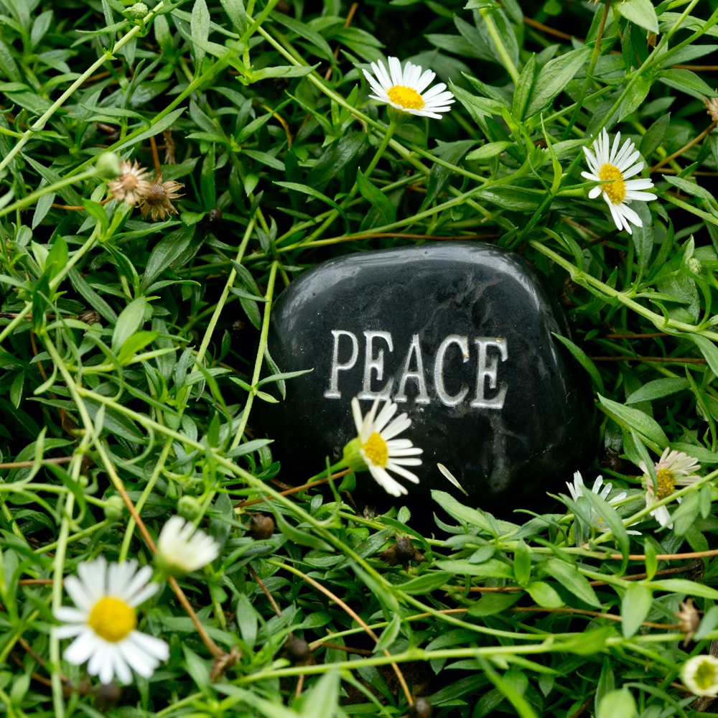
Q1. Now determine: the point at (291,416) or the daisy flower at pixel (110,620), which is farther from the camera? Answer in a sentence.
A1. As for the point at (291,416) and the daisy flower at pixel (110,620), the farther away is the point at (291,416).

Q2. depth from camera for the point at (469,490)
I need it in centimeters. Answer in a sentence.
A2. The distance between the lens and the point at (469,490) is 33.1 centimetres.

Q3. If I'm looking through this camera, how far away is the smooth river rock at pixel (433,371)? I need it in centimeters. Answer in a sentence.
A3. Measured from the camera, the smooth river rock at pixel (433,371) is 33.1 centimetres away.

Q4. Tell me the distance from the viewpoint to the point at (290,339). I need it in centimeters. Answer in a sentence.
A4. Looking through the camera, the point at (290,339) is about 33.8 centimetres away.

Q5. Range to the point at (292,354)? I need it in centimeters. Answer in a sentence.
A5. The range from the camera to the point at (292,354) is 33.6 centimetres.

